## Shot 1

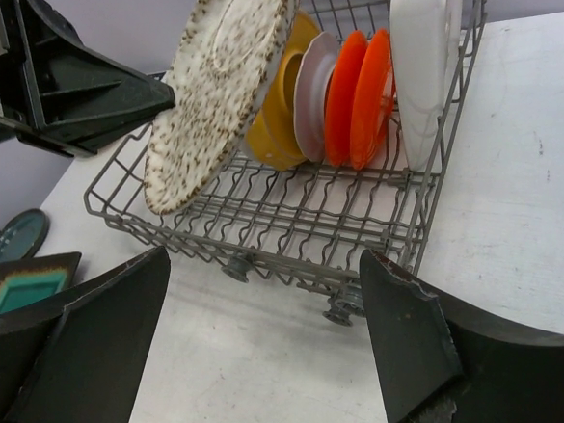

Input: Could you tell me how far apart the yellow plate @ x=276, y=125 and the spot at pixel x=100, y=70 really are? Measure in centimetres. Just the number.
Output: 20
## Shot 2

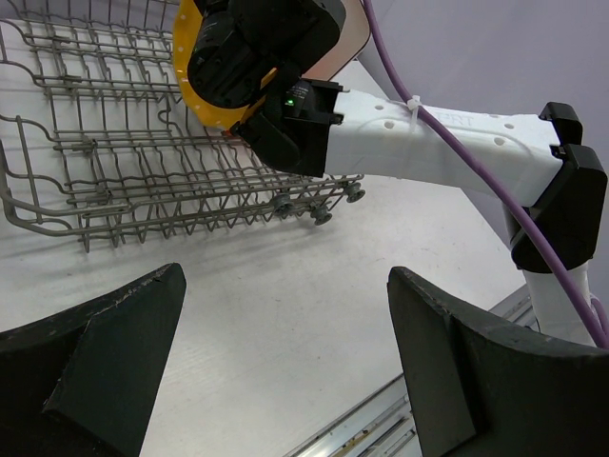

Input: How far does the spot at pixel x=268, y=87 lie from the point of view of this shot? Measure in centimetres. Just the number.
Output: 29
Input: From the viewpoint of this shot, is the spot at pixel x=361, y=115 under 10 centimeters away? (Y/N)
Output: N.
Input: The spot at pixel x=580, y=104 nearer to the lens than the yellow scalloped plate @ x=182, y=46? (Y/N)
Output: N.
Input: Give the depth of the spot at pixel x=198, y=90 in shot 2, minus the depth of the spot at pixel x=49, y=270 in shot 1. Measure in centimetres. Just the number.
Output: -28
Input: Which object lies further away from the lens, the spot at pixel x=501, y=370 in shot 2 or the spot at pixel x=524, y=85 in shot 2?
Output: spot at pixel x=524, y=85 in shot 2
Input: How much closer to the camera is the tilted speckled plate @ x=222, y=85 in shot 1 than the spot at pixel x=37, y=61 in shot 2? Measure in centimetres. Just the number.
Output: 32
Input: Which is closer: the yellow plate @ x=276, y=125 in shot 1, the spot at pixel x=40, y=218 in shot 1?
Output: yellow plate @ x=276, y=125 in shot 1
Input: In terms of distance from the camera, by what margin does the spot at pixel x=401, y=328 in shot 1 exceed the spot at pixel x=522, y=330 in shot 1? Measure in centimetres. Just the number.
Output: 3
